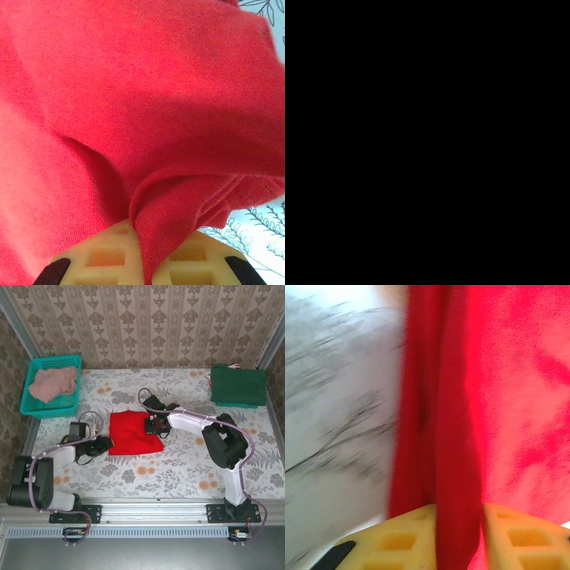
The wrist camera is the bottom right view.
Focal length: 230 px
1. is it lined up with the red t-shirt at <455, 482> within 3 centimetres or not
Yes.
